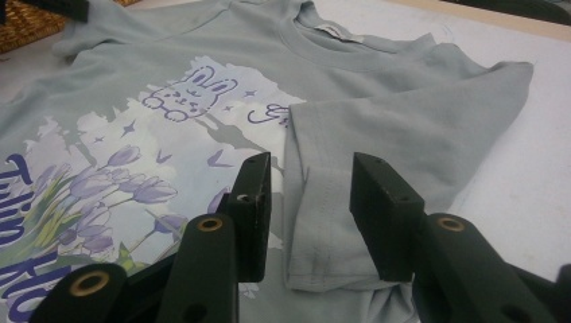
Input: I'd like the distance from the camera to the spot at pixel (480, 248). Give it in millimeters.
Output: Roughly 61 mm.
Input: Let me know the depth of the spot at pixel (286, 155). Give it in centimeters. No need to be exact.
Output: Its depth is about 20 cm.
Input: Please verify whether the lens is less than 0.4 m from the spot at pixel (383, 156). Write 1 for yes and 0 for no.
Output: 1
